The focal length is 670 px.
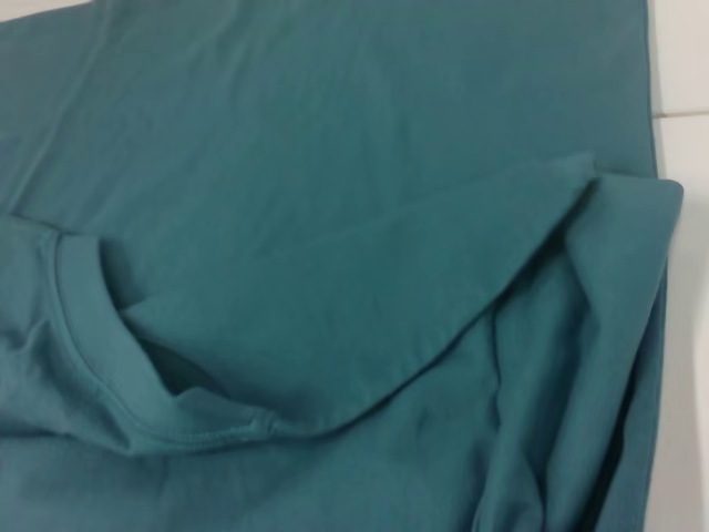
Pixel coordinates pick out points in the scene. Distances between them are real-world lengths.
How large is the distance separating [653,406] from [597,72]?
167 millimetres

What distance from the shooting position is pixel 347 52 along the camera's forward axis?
0.389m

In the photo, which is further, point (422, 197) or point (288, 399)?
point (422, 197)

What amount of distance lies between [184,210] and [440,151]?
137 mm

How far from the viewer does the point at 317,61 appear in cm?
39.3

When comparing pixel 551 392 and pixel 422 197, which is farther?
pixel 422 197

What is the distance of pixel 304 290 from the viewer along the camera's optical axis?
11.80 inches

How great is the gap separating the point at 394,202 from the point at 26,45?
14.20 inches

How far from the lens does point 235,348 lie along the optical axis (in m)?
0.293

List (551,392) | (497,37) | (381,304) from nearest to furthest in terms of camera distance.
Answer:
(551,392) → (381,304) → (497,37)

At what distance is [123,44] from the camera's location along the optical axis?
0.469 m

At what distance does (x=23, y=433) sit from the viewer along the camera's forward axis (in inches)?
11.82

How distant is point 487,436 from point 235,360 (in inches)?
4.45

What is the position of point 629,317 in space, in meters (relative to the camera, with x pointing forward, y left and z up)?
(0.243, -0.096, -0.017)

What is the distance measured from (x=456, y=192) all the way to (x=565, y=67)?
0.286 ft

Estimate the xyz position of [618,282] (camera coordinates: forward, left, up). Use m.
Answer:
(0.251, -0.096, -0.005)

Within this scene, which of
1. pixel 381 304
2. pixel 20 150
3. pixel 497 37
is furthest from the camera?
pixel 20 150

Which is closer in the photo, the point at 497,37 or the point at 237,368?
the point at 237,368

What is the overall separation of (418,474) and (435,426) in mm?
19

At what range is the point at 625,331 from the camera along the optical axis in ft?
0.789

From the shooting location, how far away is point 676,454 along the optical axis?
0.719ft

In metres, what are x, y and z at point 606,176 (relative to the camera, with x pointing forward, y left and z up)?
(0.283, -0.103, 0.039)

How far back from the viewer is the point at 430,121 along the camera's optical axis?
336 mm
